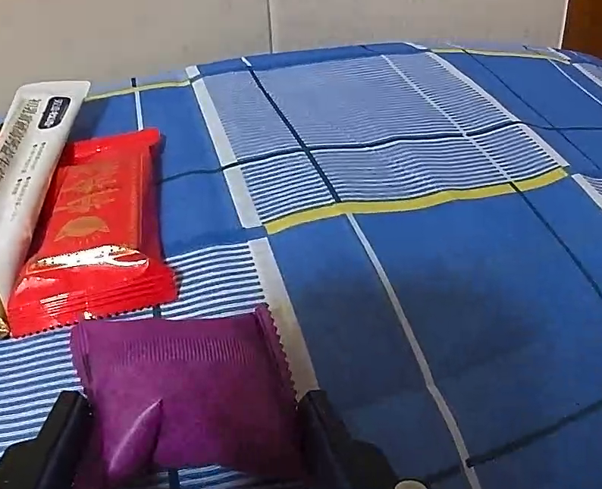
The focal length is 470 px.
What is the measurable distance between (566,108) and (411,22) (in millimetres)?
171

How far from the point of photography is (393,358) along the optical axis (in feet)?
0.459

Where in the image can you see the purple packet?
(187, 401)

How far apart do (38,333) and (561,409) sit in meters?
0.178

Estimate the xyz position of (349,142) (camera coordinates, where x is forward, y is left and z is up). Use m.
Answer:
(0.231, -0.025, 0.051)

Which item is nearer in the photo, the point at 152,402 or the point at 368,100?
the point at 152,402

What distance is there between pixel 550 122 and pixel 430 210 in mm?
145

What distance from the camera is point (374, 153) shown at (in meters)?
0.223

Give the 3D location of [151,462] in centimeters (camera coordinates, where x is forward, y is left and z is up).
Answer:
(10.0, 3.4, -5.3)

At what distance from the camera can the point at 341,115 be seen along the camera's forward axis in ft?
0.823

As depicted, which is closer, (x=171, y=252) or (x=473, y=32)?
(x=171, y=252)

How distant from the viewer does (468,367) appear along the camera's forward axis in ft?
0.453

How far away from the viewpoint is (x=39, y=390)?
0.125m

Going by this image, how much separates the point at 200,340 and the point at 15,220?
0.109 meters

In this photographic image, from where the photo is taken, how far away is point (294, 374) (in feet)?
0.444

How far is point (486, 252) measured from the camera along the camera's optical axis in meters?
0.176

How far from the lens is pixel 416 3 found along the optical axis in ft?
1.237

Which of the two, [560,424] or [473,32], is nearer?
[560,424]
